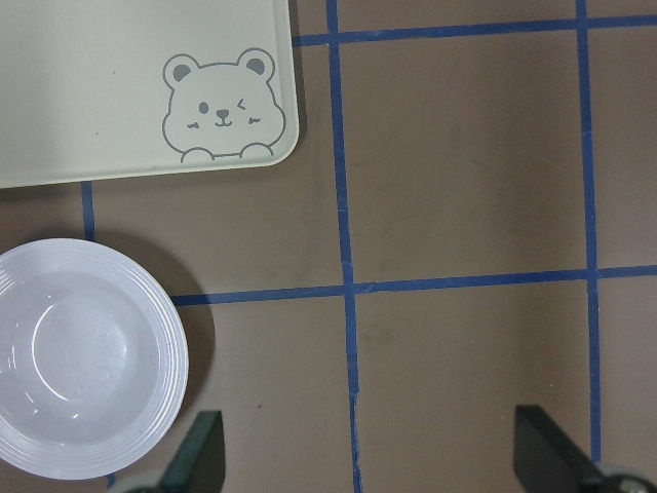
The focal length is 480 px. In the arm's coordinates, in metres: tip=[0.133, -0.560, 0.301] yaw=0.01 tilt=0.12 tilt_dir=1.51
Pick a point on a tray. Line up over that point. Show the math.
Tray: at (119, 87)
Going straight down, the gripper lands at: (341, 309)
Gap right in the image ≈ -0.206 m
Gap up in the image ≈ 0.214 m
Image right, in the arm's axes = (cos(yaw), sin(yaw)) = (cos(0.01), sin(0.01)) = (1.000, 0.010)
Image up, in the arm's axes = (-sin(yaw), cos(yaw)) = (-0.010, 1.000)
Move = gap right × image right + gap up × image up = -0.206 × (1.000, 0.010) + 0.214 × (-0.010, 1.000) = (-0.208, 0.212) m
New position = tip + move = (0.133, -0.560) + (-0.208, 0.212) = (-0.075, -0.348) m
Distance to move = √((-0.208)² + 0.212²) = 0.297 m
Lined up before moving (within 0.02 m)? 0.297 ≥ 0.02, so no
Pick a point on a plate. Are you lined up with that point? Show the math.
Plate: at (94, 344)
Going straight down, the gripper lands at: (341, 309)
Gap right in the image ≈ -0.239 m
Gap up in the image ≈ -0.030 m
Image right, in the arm's axes = (cos(yaw), sin(yaw)) = (cos(0.01), sin(0.01)) = (1.000, 0.010)
Image up, in the arm's axes = (-sin(yaw), cos(yaw)) = (-0.010, 1.000)
Move = gap right × image right + gap up × image up = -0.239 × (1.000, 0.010) + (-0.030) × (-0.010, 1.000) = (-0.239, -0.032) m
New position = tip + move = (0.133, -0.560) + (-0.239, -0.032) = (-0.106, -0.592) m
Distance to move = √((-0.239)² + (-0.032)²) = 0.241 m
Lined up (within 0.02 m)? 0.241 ≥ 0.02, so no
